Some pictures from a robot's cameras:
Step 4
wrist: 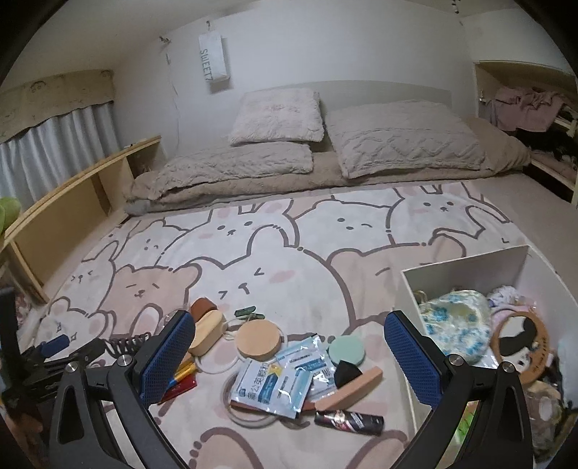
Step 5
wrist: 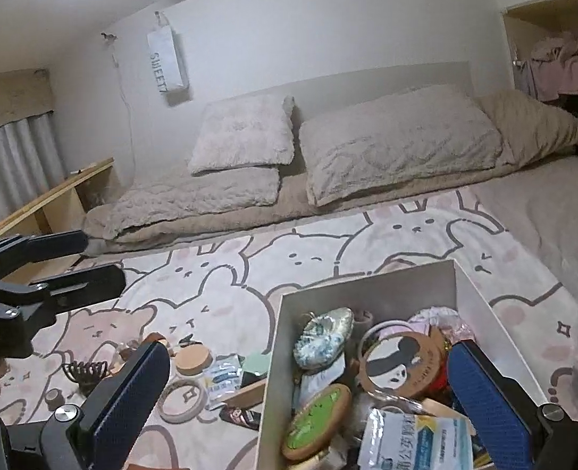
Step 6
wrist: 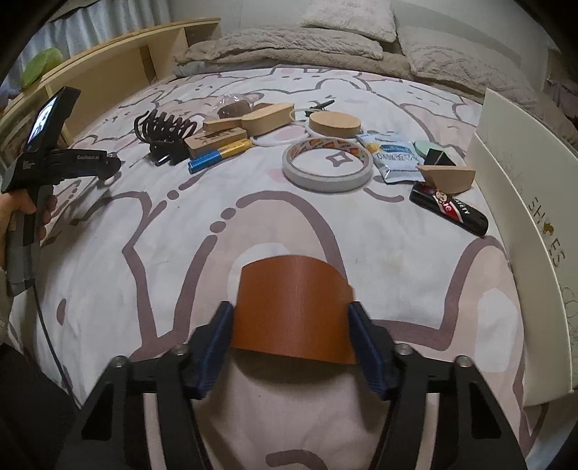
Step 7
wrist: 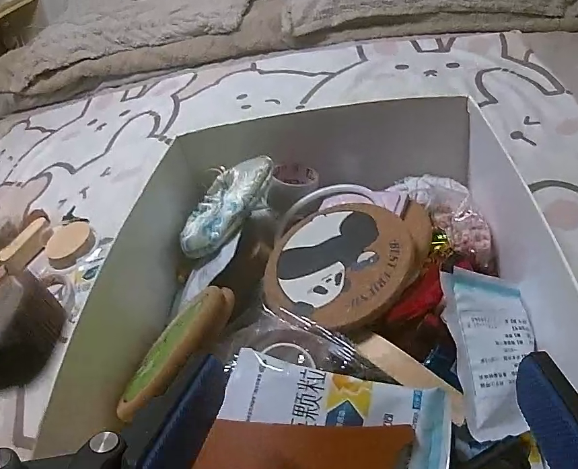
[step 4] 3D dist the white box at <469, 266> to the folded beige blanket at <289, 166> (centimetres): 64.5
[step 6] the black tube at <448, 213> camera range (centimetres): 15.2
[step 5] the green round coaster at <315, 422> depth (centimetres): 28.3
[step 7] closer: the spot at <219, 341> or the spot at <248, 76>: spot at <219, 341>
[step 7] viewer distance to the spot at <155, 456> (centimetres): 7.4
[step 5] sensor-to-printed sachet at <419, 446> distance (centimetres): 21.6
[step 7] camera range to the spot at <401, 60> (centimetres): 65.1
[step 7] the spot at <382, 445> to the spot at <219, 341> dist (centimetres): 9.8
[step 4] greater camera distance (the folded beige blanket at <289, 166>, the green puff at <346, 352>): folded beige blanket
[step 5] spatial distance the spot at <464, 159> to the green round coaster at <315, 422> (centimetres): 89.8
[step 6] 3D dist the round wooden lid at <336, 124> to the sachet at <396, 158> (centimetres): 8.1
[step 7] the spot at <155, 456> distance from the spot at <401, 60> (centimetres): 70.6
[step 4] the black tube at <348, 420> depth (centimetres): 18.9
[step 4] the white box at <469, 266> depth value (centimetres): 22.6
